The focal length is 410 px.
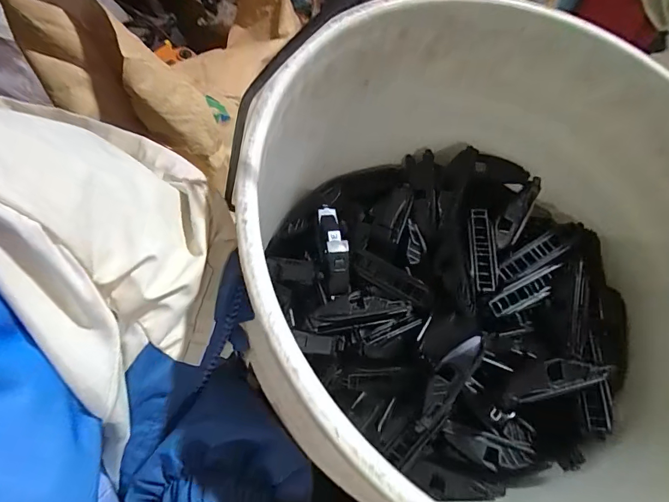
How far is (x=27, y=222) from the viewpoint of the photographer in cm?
11.7

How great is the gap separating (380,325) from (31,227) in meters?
0.238

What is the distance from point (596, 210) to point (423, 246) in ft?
0.468

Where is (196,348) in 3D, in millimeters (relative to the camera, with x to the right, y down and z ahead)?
(-64, 45, 191)

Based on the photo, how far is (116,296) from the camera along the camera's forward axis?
0.151 m

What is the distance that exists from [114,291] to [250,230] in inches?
2.13

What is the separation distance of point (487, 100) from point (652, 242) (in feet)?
0.534

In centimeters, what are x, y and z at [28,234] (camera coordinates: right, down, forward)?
(-8.7, -0.5, 11.8)

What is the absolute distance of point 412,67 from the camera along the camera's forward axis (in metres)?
0.274

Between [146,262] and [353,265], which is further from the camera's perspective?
[353,265]

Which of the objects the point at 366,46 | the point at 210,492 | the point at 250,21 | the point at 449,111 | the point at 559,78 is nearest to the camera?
the point at 210,492

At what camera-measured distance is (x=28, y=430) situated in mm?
125

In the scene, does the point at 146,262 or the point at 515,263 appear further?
the point at 515,263

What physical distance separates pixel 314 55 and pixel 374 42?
0.189 feet

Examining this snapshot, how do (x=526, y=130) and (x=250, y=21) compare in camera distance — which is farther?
(x=250, y=21)

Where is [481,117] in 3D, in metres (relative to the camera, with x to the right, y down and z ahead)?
(0.114, -0.104, 0.321)

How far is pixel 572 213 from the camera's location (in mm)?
354

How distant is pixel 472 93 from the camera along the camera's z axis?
303 mm

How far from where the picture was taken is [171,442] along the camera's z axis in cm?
18.0

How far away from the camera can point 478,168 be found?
1.197 feet

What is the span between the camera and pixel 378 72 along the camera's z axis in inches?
10.48

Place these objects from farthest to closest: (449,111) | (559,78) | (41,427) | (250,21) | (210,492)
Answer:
(250,21) > (449,111) > (559,78) > (210,492) > (41,427)

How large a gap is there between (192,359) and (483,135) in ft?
0.909
